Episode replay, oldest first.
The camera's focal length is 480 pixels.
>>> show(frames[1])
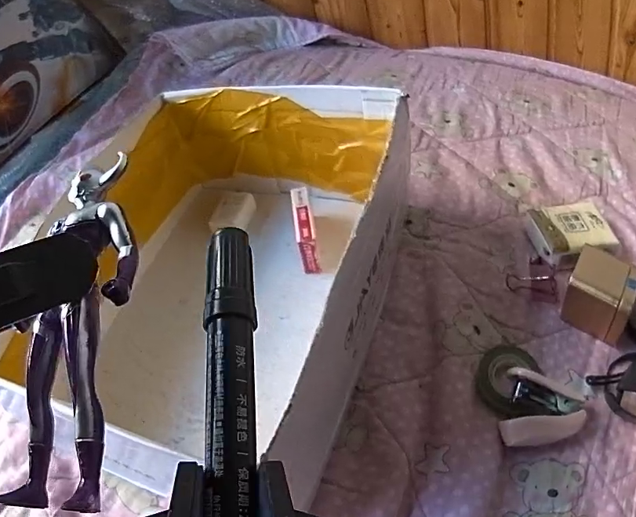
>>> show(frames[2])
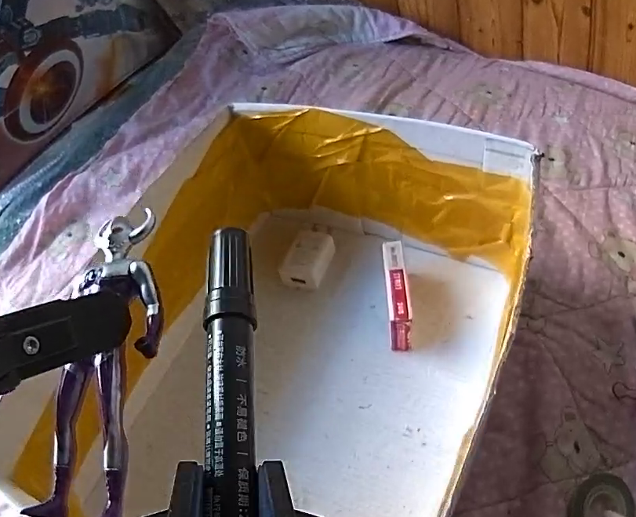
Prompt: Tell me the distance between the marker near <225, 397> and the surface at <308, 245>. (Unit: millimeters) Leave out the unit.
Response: 264

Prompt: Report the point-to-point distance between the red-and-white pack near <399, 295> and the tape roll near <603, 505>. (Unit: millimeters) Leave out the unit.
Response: 190

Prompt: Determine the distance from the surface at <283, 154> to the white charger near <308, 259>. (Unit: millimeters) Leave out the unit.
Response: 84

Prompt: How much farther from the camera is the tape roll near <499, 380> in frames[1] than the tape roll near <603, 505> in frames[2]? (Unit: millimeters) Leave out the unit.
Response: 75

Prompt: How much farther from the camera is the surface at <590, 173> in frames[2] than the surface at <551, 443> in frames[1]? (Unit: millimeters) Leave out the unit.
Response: 156

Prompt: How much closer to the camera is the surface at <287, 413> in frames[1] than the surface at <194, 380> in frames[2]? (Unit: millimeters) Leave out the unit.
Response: 152

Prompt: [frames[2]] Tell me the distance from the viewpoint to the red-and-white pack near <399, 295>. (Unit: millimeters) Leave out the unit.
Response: 315

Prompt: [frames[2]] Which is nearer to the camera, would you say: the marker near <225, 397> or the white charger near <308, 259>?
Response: marker

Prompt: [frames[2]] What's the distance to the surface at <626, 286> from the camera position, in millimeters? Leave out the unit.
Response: 338

